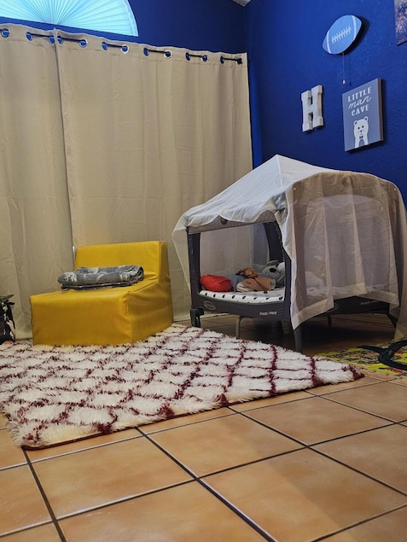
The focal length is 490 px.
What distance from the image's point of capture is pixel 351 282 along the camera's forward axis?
2484 mm

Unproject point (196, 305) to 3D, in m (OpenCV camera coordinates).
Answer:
(-0.05, 0.23, 3.22)

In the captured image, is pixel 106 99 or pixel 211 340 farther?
pixel 106 99

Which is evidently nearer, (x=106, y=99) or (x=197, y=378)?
(x=197, y=378)

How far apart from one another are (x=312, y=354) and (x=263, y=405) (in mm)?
827

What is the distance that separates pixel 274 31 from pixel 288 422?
3551mm

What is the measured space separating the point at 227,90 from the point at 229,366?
2873 mm

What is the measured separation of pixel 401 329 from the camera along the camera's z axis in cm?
260

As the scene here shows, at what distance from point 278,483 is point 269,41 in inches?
153

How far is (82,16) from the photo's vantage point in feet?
12.8

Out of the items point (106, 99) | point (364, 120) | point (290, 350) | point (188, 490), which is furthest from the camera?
point (106, 99)

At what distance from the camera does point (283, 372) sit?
2017 millimetres

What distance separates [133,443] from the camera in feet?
4.58

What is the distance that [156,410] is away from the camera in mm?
1613

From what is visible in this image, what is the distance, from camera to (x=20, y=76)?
3.53 meters

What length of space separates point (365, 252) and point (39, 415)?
178 cm

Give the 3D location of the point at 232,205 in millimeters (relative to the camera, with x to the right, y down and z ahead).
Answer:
(168, -383, 2897)

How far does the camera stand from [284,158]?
296cm

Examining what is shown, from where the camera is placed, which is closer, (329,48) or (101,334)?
(101,334)

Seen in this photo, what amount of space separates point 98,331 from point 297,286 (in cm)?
119

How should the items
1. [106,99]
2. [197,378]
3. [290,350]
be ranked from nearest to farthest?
[197,378] < [290,350] < [106,99]

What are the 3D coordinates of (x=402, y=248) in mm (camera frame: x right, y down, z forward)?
(1040, -115, 2637)

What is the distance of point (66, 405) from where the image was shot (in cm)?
170
